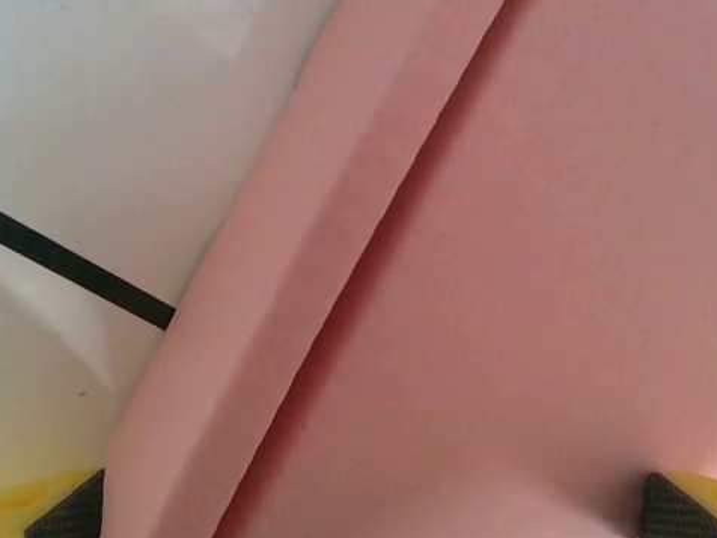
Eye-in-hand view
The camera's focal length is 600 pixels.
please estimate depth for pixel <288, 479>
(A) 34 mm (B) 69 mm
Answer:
B
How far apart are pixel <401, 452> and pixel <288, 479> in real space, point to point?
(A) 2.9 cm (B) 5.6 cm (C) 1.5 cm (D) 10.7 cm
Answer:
C
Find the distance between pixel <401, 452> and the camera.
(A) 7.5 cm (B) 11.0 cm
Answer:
A
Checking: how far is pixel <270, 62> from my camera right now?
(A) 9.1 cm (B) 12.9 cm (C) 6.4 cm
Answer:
A
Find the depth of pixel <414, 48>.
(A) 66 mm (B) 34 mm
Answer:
A
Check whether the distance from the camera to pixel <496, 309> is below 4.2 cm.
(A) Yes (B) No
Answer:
B
